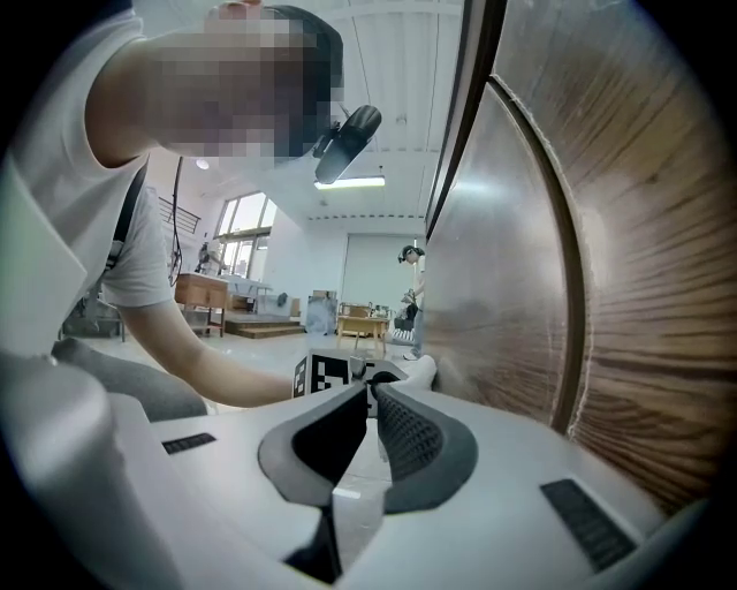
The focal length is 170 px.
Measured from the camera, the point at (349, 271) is 4.81 m away.
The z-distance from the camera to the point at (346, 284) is 4.79 m.
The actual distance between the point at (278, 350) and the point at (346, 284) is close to 2.93 m.
